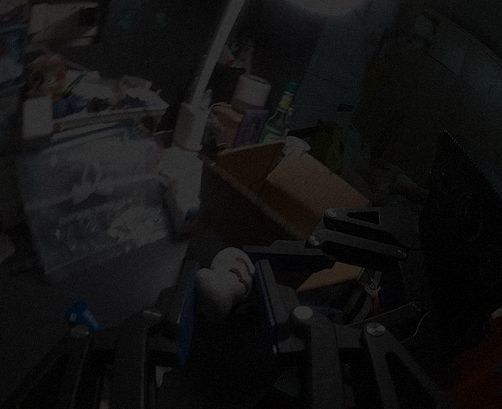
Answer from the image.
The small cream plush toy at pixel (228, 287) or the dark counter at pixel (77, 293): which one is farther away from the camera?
the dark counter
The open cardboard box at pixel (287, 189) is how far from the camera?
14.6 inches
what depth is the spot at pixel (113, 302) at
10.1 inches
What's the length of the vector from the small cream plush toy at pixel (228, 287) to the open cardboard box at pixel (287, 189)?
11.0 inches
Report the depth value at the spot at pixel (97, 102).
11.3 inches
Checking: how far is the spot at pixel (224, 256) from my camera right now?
4.9 inches
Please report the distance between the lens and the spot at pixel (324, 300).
15.1 inches
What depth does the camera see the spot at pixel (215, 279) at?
4.2 inches
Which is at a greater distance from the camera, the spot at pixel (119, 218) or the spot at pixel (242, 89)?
the spot at pixel (242, 89)
